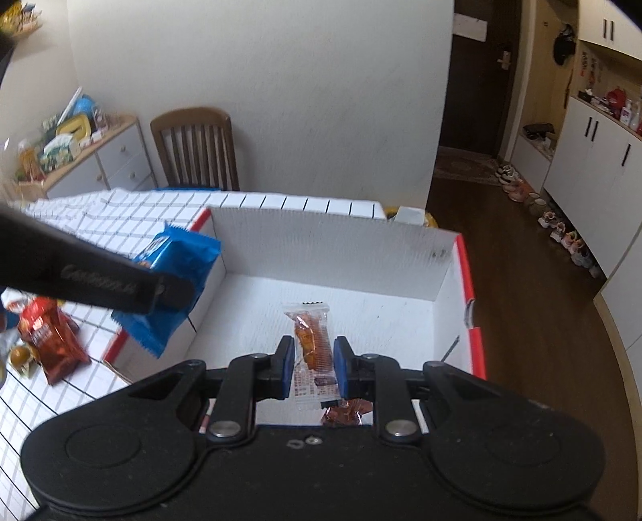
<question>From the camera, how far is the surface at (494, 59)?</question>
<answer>177.0 cm</answer>
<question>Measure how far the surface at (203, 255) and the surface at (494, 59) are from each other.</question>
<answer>296.8 cm</answer>
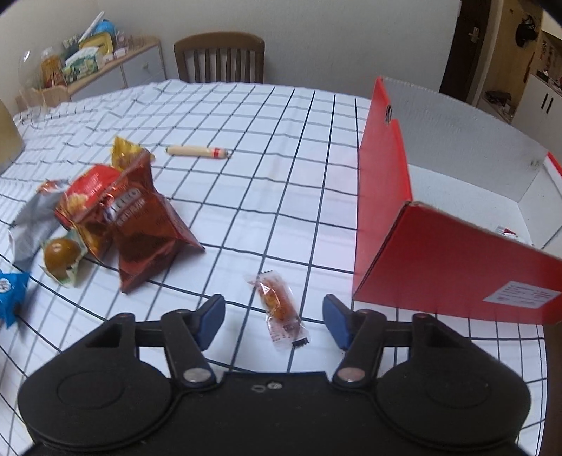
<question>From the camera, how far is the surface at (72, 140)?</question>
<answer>36.0 cm</answer>
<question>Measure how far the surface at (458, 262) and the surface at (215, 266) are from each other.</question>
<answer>18.1 cm</answer>
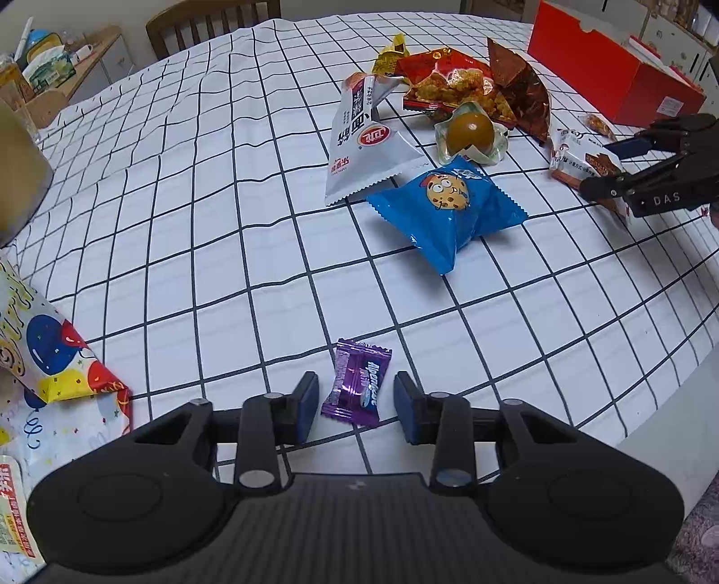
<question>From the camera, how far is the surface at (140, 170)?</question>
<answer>26.0 cm</answer>
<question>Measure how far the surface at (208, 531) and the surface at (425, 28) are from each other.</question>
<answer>63.3 cm</answer>
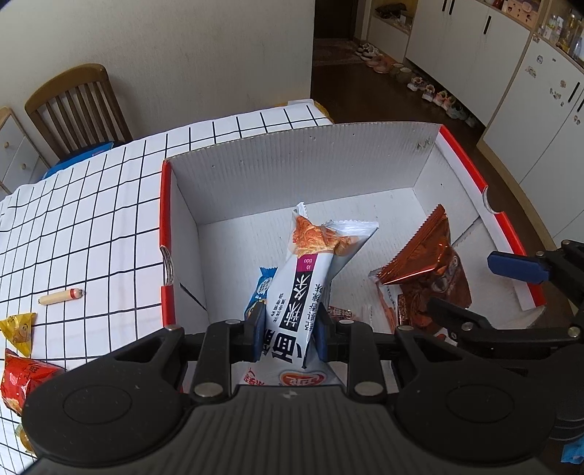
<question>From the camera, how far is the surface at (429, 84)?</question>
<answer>170.2 cm</answer>
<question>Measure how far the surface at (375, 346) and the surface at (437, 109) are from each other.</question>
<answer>225.1 cm</answer>
